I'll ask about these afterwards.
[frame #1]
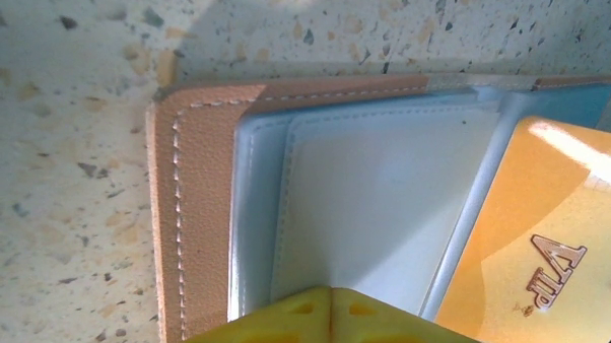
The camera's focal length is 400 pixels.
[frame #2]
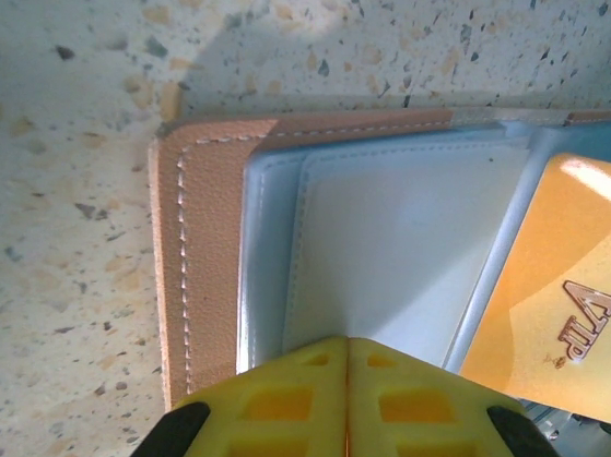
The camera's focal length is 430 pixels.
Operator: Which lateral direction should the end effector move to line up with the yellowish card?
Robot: Right.
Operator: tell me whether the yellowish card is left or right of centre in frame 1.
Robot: Right.
